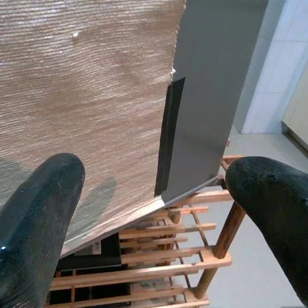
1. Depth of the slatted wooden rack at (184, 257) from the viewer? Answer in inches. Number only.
19.3
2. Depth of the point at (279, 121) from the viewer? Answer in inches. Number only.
49.8
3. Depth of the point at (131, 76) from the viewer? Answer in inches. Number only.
6.6
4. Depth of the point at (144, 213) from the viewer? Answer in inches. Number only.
10.8
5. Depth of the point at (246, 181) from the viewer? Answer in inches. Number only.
3.6
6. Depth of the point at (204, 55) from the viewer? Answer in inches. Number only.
8.4
